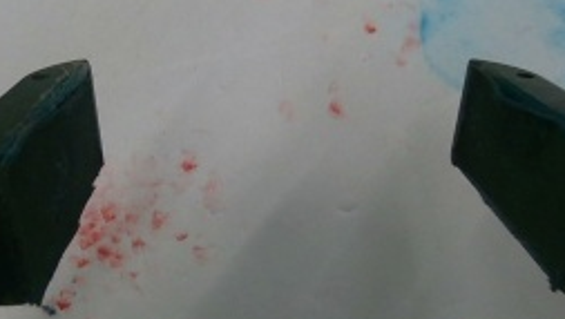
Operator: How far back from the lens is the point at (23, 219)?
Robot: 2.9 in
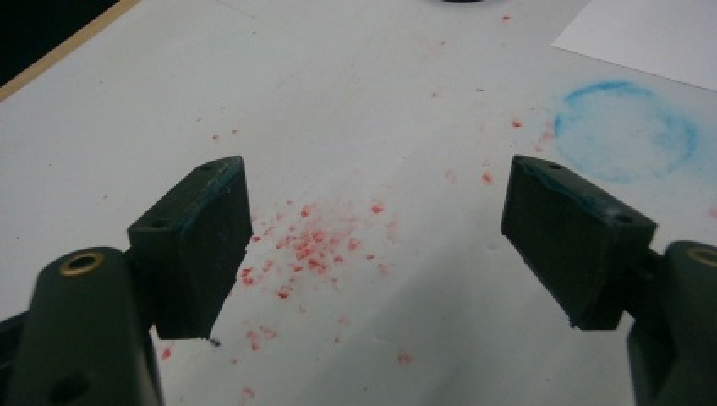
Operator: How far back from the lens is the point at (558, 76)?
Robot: 6.3 in
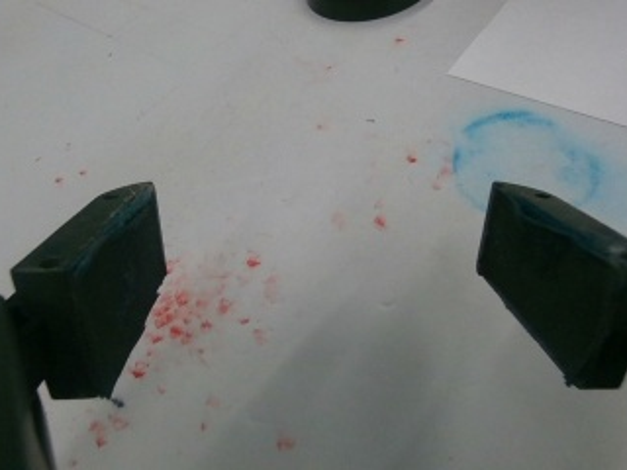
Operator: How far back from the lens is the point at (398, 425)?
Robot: 4.4 in
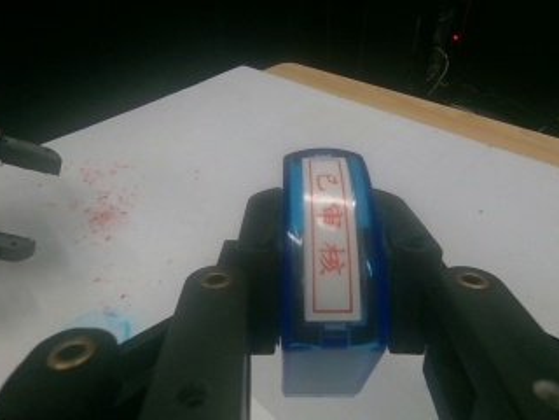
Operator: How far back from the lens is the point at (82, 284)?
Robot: 11.1 in
